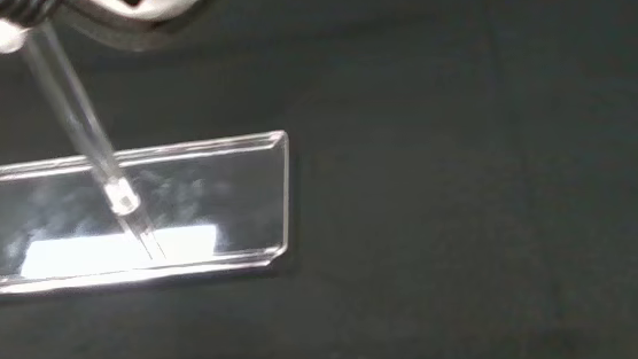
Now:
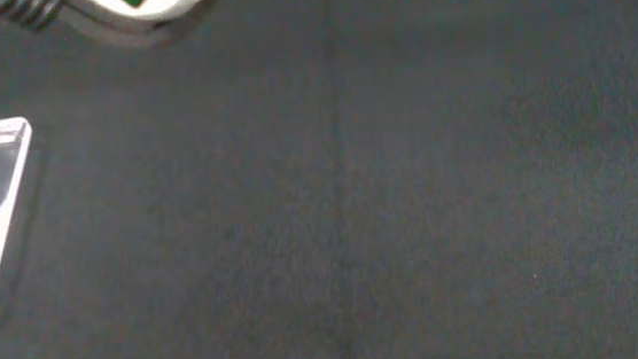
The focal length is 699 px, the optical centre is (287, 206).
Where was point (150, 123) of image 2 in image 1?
[379, 136]
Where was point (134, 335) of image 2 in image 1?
[396, 279]
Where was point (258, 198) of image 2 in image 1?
[473, 190]
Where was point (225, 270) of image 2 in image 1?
[455, 238]
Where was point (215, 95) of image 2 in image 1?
[426, 117]
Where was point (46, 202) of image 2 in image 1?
[310, 190]
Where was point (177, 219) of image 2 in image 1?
[412, 203]
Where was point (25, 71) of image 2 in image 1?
[274, 98]
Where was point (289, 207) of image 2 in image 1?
[498, 196]
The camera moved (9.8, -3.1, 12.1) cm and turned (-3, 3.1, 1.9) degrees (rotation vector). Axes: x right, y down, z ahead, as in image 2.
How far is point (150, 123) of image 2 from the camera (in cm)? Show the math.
Same point in image 1: (379, 136)
Lens distortion: small
With the camera's turn undone = (379, 136) rotated by (3, -3.1, -1.9) degrees = (338, 97)
Shift in x = 338 - 150 = 188 px
Pixels from centre = 338 - 287 = 51 px
Depth = (focal length · move right - pixels from centre · move ahead) / shift = (699 · 9.8 - 51 · 12.1) / 188 = (6850.2 - 617.1) / 188 = 6233.1 / 188 = 33.2 cm
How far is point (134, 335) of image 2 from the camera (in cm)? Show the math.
Same point in image 1: (396, 279)
Lens distortion: small
With the camera's turn undone = (396, 279) rotated by (3, -3.1, -1.9) degrees = (359, 239)
Shift in x = 359 - 134 = 225 px
Pixels from centre = 359 - 287 = 72 px
Depth = (focal length · move right - pixels from centre · move ahead) / shift = (699 · 9.8 - 72 · 12.1) / 225 = (6850.2 - 871.2) / 225 = 5979 / 225 = 26.6 cm
